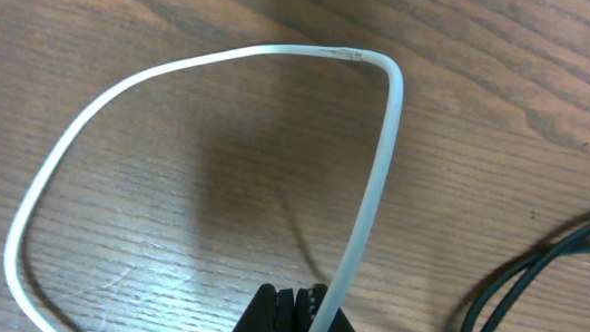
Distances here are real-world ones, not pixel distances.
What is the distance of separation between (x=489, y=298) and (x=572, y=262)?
4.9 centimetres

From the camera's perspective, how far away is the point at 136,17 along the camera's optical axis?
14.4cm

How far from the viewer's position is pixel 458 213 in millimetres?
164

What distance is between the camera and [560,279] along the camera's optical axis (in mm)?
172

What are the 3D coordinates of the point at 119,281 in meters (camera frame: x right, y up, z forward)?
(-0.069, -0.045, 0.139)

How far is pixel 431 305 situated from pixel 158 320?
11.7 cm

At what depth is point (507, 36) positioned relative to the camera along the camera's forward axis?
0.172 m

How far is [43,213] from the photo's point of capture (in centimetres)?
13.6

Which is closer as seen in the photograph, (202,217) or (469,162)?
(202,217)

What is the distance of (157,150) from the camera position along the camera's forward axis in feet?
0.471

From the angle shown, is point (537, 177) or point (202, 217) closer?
point (202, 217)

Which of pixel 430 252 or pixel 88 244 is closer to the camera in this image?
pixel 88 244

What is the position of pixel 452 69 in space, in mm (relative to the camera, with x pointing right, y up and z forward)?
(72, 44, 166)

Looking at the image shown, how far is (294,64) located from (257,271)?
0.088 m

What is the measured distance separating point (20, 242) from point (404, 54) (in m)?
0.174

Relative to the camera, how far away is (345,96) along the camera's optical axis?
0.157m

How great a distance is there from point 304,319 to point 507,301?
0.130 meters

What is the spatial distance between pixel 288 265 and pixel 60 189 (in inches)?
3.70

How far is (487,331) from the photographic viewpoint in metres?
0.158

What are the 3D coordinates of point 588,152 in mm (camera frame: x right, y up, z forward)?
(144, 7, 177)

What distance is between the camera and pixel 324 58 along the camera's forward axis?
0.156 m
